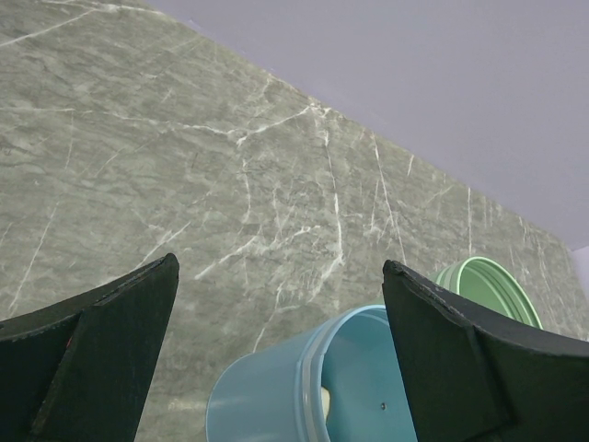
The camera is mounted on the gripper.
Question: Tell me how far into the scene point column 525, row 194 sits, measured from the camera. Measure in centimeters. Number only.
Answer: 70

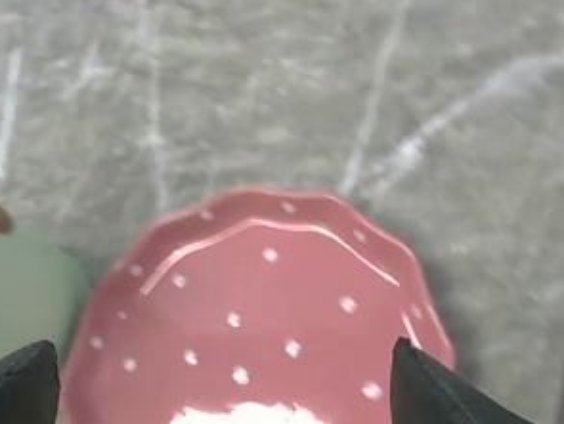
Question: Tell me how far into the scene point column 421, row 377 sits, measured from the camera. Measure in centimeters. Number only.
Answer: 12

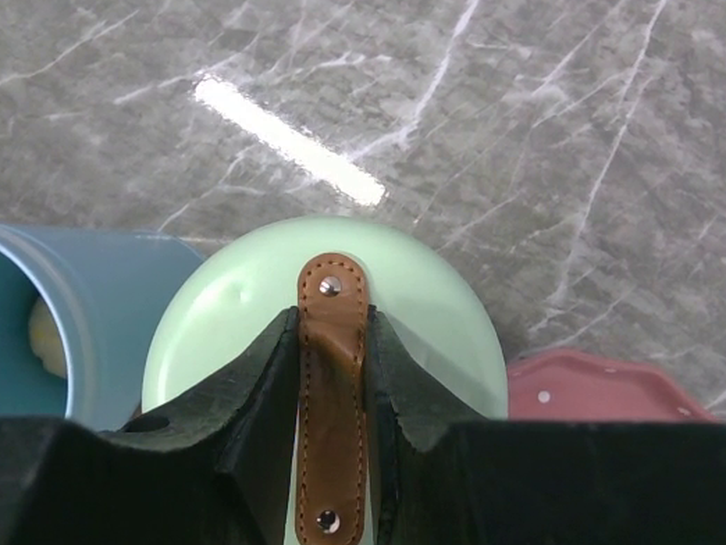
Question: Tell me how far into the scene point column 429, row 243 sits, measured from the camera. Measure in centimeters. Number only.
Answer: 32

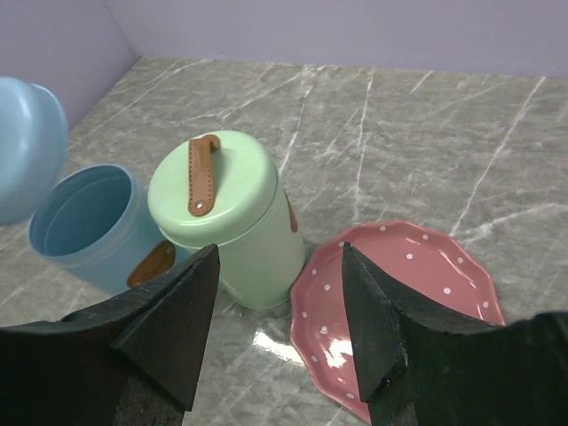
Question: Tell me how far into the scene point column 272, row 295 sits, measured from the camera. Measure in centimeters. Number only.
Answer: 36

